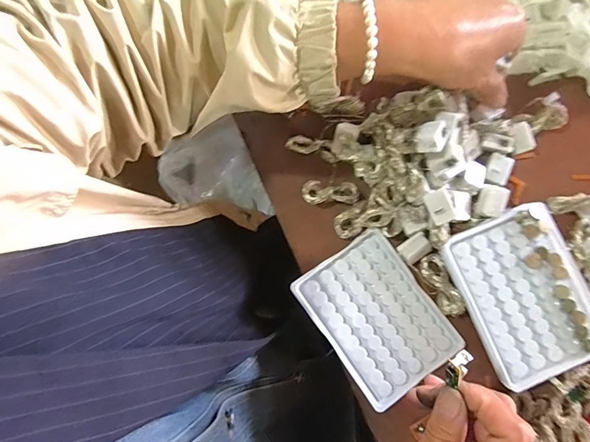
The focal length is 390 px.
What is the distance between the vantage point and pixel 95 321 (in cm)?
21.4

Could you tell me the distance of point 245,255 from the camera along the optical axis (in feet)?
1.30

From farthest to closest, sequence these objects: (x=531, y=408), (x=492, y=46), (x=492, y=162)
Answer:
(x=492, y=162) → (x=531, y=408) → (x=492, y=46)

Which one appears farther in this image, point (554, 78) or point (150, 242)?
point (554, 78)

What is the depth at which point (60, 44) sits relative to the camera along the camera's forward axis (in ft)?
0.78

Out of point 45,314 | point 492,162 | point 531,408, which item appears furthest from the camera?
point 492,162

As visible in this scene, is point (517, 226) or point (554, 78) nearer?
point (517, 226)

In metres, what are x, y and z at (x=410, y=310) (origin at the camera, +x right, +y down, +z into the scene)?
(0.102, 0.079, 0.336)

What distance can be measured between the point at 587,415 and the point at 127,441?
0.35m

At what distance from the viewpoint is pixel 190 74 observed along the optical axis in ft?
0.88

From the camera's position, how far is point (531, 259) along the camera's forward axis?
1.026 ft

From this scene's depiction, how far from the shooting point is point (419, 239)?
1.089 ft

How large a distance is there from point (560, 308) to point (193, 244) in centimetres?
31.2

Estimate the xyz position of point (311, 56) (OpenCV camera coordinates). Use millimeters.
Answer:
(12, -110, 260)

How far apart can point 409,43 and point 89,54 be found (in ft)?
0.66

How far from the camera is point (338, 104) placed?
14.32 inches

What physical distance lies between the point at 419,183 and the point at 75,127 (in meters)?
0.24

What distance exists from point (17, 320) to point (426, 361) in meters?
0.29

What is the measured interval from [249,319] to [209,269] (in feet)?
0.21

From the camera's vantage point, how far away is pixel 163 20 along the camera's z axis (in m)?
0.26

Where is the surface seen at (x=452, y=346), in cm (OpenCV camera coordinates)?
(13.7, 10.9, 33.0)

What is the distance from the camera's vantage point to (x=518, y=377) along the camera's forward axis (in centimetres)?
29.9

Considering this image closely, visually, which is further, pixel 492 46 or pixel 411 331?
pixel 411 331
